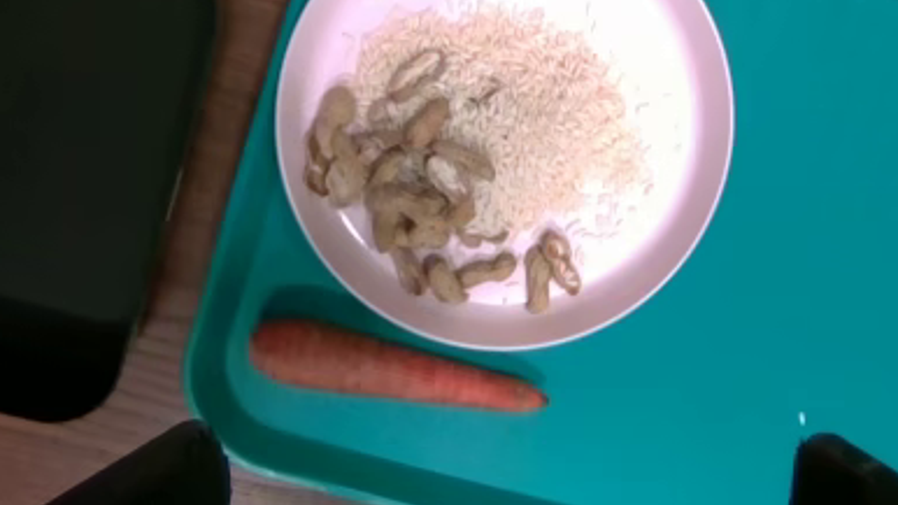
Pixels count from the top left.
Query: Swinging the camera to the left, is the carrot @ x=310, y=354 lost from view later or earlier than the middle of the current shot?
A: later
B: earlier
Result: A
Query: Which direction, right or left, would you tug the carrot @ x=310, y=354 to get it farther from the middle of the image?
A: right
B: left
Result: B
